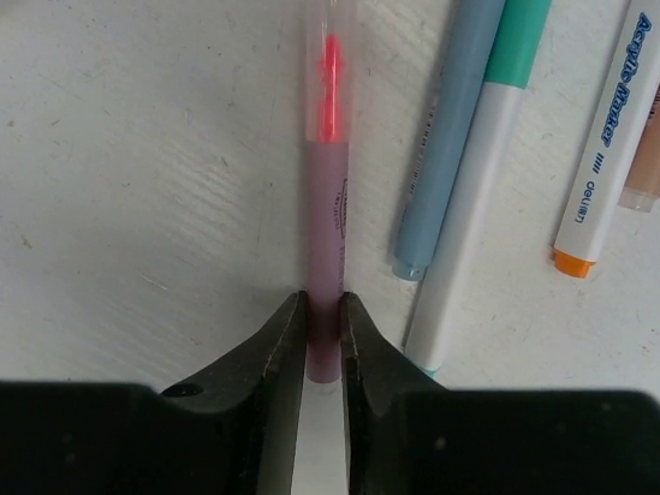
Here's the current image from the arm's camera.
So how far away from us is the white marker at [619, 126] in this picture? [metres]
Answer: 0.123 m
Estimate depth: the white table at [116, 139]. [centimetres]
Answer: 13.0 cm
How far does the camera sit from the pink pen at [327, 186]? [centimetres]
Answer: 12.9 cm
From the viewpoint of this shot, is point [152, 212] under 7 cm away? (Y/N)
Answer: N
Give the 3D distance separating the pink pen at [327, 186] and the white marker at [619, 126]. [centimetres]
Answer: 8.0 cm
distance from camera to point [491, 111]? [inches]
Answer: 4.8 in
